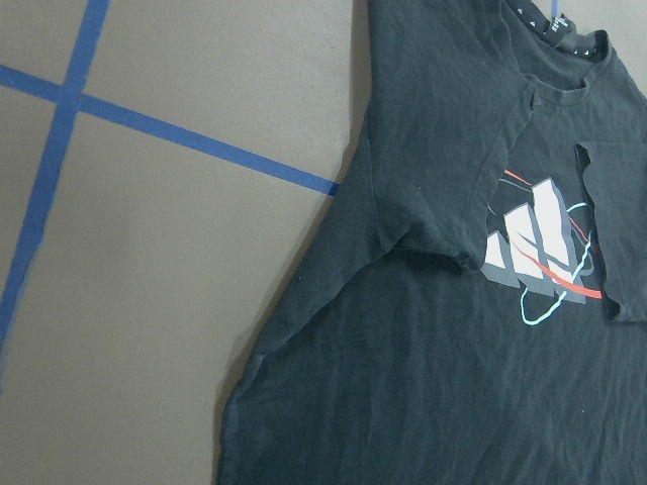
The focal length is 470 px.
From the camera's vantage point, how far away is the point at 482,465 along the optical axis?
0.359 meters

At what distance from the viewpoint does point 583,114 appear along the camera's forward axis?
1.613 ft

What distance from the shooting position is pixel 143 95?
0.851 ft

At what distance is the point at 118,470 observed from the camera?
9.17 inches

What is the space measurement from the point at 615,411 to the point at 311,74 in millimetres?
433

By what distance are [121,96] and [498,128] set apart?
0.307 m

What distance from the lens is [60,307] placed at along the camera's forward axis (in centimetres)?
22.8

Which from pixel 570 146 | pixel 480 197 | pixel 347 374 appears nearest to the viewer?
pixel 347 374

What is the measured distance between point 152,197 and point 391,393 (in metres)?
0.200

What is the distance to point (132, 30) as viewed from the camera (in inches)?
10.25

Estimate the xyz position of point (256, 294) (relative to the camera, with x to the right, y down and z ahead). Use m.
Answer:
(-0.041, 0.030, 0.282)

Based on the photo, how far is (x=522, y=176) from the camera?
1.397ft

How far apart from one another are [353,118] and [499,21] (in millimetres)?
195

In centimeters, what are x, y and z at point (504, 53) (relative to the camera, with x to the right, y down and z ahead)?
(16.5, -17.5, 42.7)

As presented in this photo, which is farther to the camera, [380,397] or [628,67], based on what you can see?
[628,67]

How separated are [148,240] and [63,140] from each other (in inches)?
2.53

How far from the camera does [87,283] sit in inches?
9.25

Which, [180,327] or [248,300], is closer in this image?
[180,327]

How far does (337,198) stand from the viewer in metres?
0.313

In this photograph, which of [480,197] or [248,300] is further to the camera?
[480,197]

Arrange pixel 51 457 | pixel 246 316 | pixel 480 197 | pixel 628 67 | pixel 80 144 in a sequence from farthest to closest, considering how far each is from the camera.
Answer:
pixel 628 67 → pixel 480 197 → pixel 246 316 → pixel 80 144 → pixel 51 457

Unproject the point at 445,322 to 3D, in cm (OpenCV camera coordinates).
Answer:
(9.1, 5.8, 35.3)

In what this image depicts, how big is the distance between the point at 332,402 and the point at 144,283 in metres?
0.136
